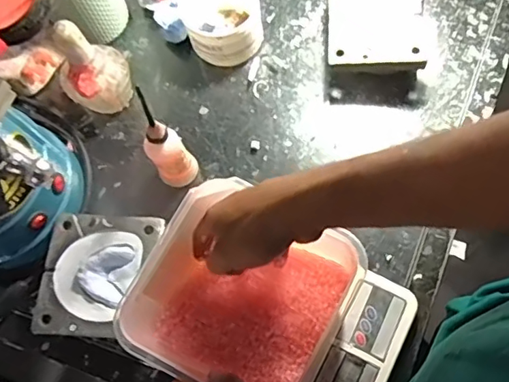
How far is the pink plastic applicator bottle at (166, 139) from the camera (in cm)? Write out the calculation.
Edge pixels: (134, 89), (197, 178)
Physical span ≈ 11.8 cm
Span in pixels = sqrt((197 - 134)^2 + (178 - 89)^2) = 109 px
Focal length ≈ 520 px
Depth = focal length * physical span / span in pixels = 520 * 11.8 / 109 = 56.3 cm
